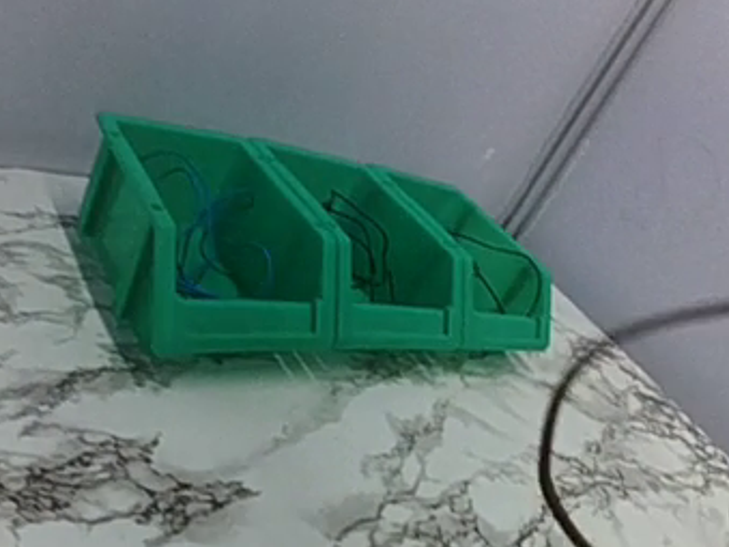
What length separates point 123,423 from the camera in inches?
13.60

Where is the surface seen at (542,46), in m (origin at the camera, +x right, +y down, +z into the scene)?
(0.199, -0.264, 0.792)

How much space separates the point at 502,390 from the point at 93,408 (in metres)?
0.331

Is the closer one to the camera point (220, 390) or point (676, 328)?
point (220, 390)

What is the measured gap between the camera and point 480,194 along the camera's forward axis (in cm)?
89.9

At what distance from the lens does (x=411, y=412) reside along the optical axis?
0.477 m

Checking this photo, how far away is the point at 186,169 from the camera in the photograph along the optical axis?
50.5 centimetres

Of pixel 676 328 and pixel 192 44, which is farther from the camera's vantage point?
pixel 676 328

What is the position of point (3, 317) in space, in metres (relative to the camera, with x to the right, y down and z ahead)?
(-0.199, 0.019, 0.367)

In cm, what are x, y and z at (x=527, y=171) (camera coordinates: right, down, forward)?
(21.1, -13.6, 92.9)

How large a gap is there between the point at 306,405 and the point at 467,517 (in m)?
0.117

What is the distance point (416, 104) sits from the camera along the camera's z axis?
2.445 ft

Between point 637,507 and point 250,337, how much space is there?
0.323 meters

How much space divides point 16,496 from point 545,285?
455 millimetres

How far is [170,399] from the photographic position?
14.87 inches

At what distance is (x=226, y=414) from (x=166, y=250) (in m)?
0.095

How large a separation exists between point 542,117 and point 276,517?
0.676m

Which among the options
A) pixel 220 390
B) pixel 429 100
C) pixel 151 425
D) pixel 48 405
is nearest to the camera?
pixel 48 405

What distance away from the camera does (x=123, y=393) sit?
365mm

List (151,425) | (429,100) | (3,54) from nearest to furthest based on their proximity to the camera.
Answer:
1. (151,425)
2. (3,54)
3. (429,100)

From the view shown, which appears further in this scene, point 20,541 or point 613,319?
point 613,319

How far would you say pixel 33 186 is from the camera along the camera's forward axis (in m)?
0.498

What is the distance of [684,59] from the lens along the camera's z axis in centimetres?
81.2
